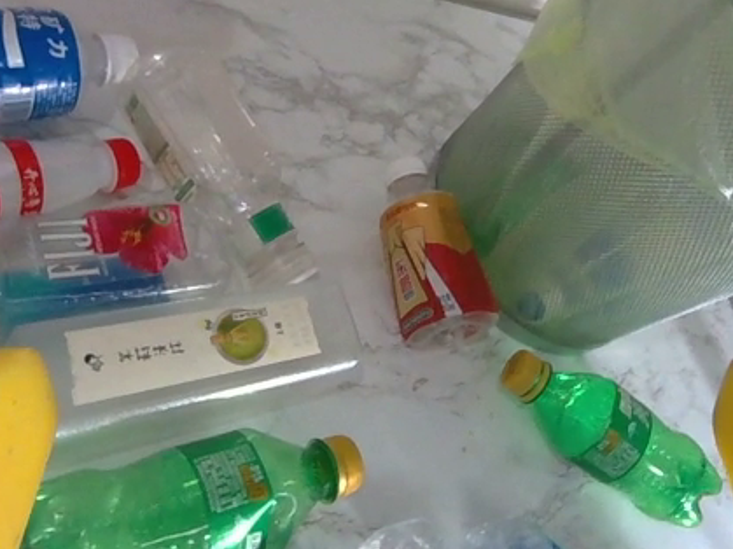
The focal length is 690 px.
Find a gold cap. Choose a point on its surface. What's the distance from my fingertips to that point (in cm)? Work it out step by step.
Where the fingertips would meet: at (384, 388), depth ≈ 9.5 cm
Gold cap: at (525, 375), depth ≈ 45.8 cm
Forward = object depth − fingertip depth = 45.8 − 9.5 = 36.3 cm
Right of the fingertips ≈ 9.8 cm
Down from the fingertips ≈ 10.4 cm
Total distance = √(forward² + right² + down²) = √(36.3² + 9.8² + 10.4²) = 39.0 cm
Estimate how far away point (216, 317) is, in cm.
34.0
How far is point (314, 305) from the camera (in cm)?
37.5
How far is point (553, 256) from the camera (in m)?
0.443
